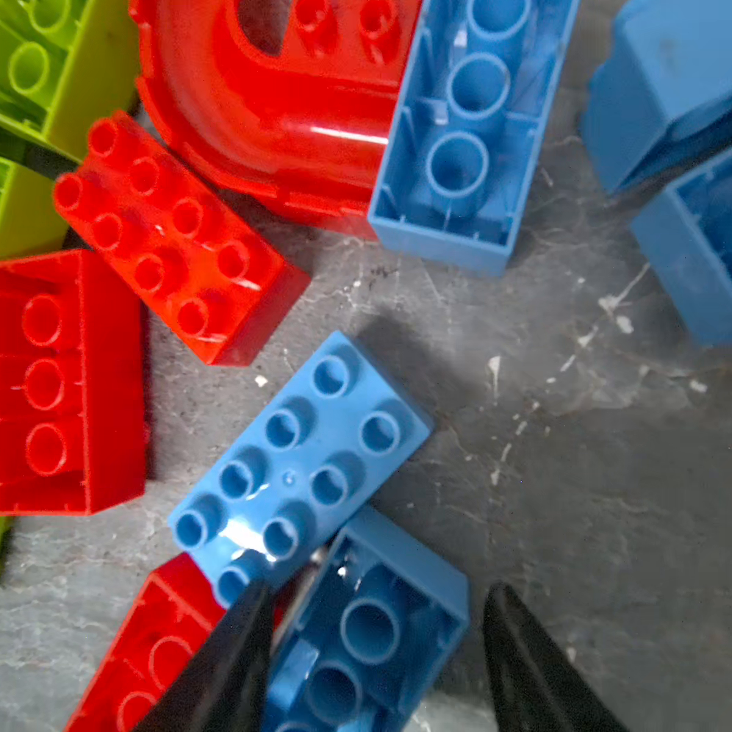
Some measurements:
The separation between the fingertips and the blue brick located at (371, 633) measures 0.6 centimetres.
